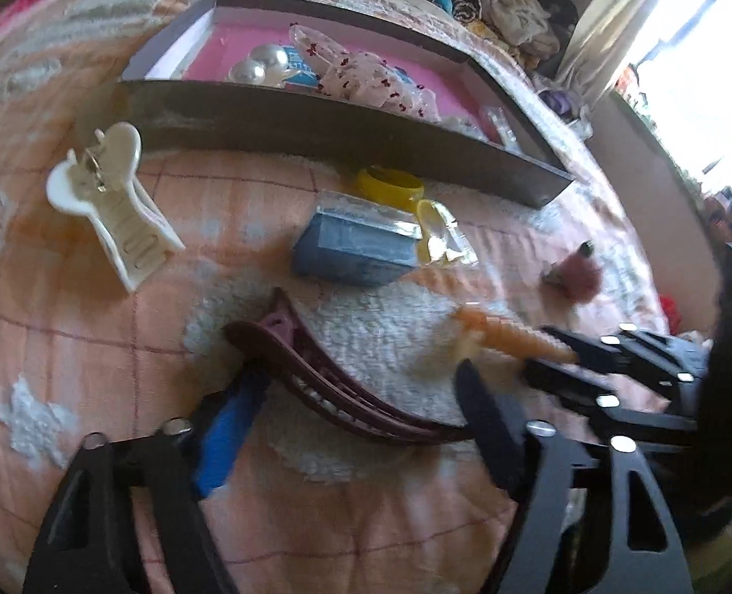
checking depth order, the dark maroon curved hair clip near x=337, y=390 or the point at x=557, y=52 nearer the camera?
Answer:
the dark maroon curved hair clip near x=337, y=390
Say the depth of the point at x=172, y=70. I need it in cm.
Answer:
13.7 cm
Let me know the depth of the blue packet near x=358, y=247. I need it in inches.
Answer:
4.3 in
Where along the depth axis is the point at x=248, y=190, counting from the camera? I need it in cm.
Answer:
12.8 cm
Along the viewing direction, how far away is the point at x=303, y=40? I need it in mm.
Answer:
139 mm
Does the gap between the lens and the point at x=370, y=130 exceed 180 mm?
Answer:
no
